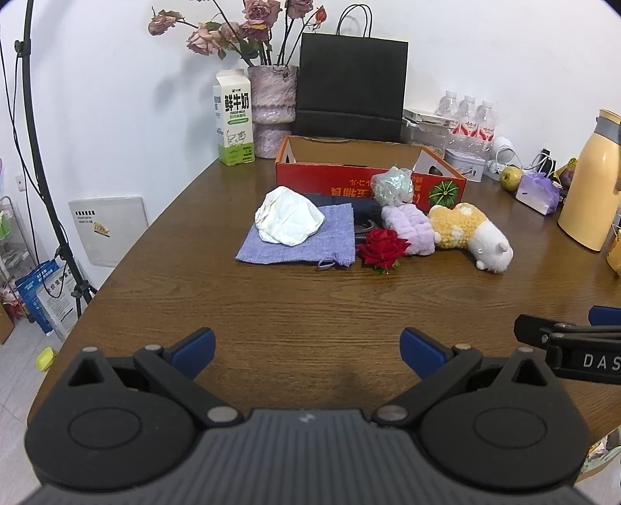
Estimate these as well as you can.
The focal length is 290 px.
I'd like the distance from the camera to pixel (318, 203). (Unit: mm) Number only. 394
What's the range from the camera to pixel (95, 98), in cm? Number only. 66.8
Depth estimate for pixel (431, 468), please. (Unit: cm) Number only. 4.0
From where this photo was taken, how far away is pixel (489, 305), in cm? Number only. 28.8
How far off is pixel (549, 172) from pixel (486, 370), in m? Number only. 0.998
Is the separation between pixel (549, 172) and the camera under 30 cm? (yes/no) No
